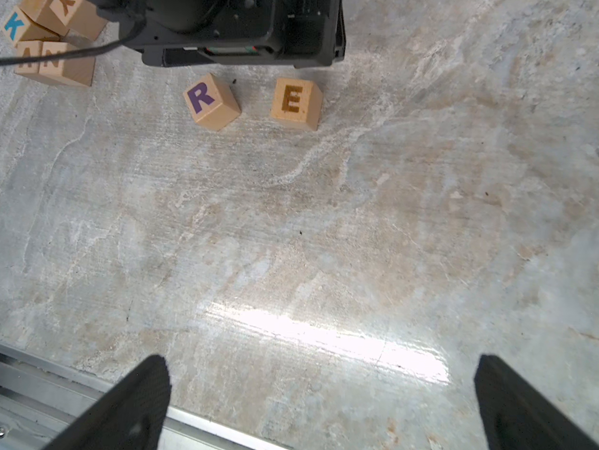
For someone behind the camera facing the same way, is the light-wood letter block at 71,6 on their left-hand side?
yes
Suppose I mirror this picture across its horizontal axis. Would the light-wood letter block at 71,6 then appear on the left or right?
left
